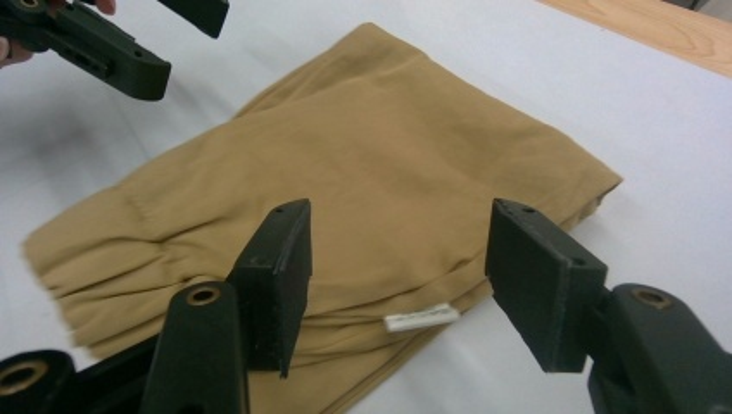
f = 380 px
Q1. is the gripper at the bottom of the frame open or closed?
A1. open, jaws apart

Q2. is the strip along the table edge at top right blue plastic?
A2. no, it's light wood-coloured

Q3. The small white label @ <420, 316> is how far from the camera, in cm?
A3. 15.1cm

Q4. Depth of the cloth @ <363, 173> from the viewer, in cm?
A4. 18.8cm

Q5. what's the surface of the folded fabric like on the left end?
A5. It's bunched up into gathered wrinkles.

